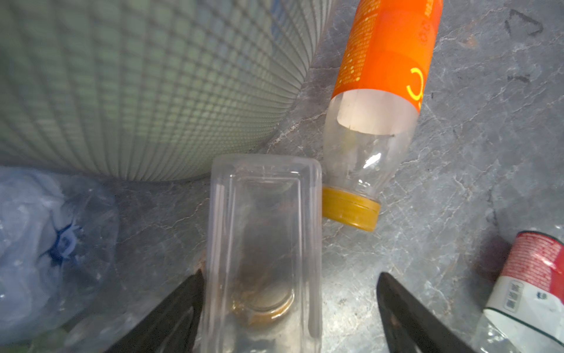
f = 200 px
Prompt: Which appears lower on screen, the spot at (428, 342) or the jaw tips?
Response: The spot at (428, 342).

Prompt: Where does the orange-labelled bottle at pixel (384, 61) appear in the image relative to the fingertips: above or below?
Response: Above.

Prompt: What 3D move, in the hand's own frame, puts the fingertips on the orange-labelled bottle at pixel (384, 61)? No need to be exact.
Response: Right 59 millimetres, then up 90 millimetres, then forward 68 millimetres.

